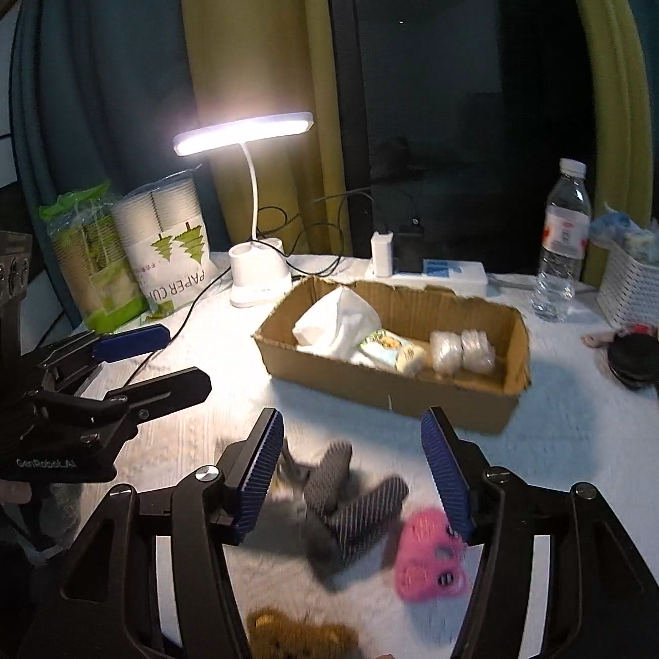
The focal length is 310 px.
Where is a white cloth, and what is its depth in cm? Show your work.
Location: (339, 322)
Endpoints: (312, 305), (355, 349)
Apparent size = sqrt((355 - 312)^2 + (349 - 305)^2) = 62 px
True size ≈ 6.7 cm
Depth = focal length * true size / apparent size = 310 * 6.7 / 62 = 33.5 cm
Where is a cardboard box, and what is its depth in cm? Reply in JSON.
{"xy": [387, 391], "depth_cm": 27.0}
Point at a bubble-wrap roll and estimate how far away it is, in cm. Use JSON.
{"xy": [469, 350], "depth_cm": 30.1}
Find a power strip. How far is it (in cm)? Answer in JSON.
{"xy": [438, 269], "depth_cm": 46.9}
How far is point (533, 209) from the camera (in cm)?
78.0
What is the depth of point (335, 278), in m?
0.520
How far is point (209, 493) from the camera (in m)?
0.068
